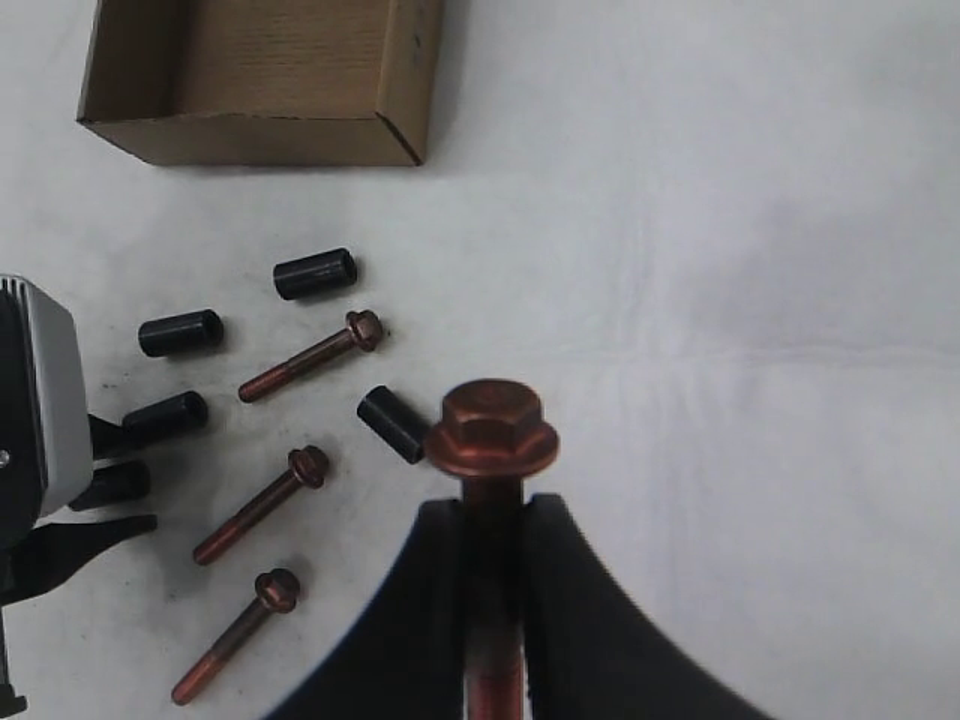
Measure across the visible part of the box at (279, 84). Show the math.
True span ≈ 16.3 cm
Endpoints: (81, 84), (434, 84)
Span in the image = 434 - 81 = 353 px
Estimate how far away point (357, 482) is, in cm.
33.5
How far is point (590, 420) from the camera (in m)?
0.319
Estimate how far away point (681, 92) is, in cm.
33.8
